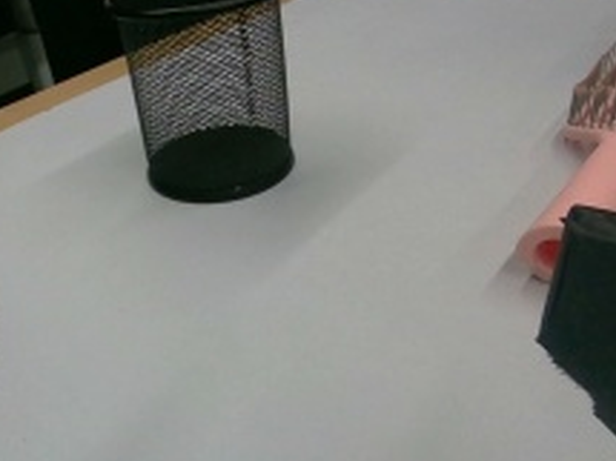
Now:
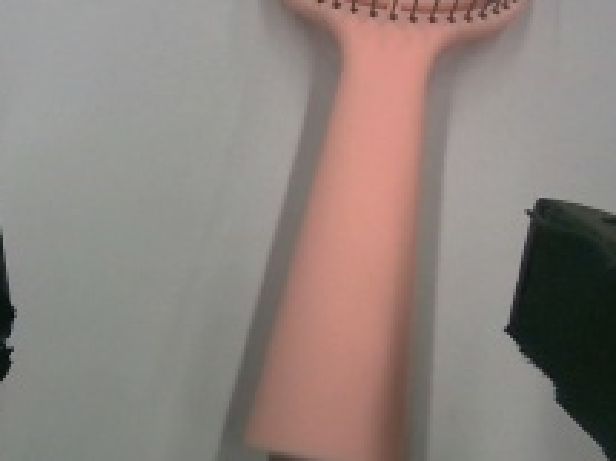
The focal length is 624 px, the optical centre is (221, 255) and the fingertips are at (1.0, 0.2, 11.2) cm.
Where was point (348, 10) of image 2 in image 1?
[604, 134]
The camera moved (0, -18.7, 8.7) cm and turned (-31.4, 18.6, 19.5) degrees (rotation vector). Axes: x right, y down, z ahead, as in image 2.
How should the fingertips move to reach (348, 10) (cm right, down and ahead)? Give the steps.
In image 1: (604, 134)
Lens distortion: small
With the camera's turn undone = (604, 134) rotated by (31.4, -18.6, -19.5) degrees = (311, -385)
Disparity in y = -385 - 10 = -395 px
Pixels from centre = -385 - 255 = -640 px
Depth = (focal length * move down - pixels from centre * move ahead) / disparity = (624 * (-18.7) - (-640) * 8.7) / (-395) = (-11668.8 - (-5568)) / (-395) = -6100.8 / (-395) = 15.4 cm
Right of the camera = (x - centre x) * depth / focal length = (348 - 221) * 15.4 / 624 = 3.1 cm
Down from the camera = (y - centre y) * depth / focal length = (10 - 255) * 15.4 / 624 = -6.0 cm
Offset = (right, down, depth) - fingertips = (3.1, -6.0, 15.4) - (1.0, 0.2, 11.2) = (2.1, -6.2, 4.2) cm
Would closing now pinch that exact spot? no
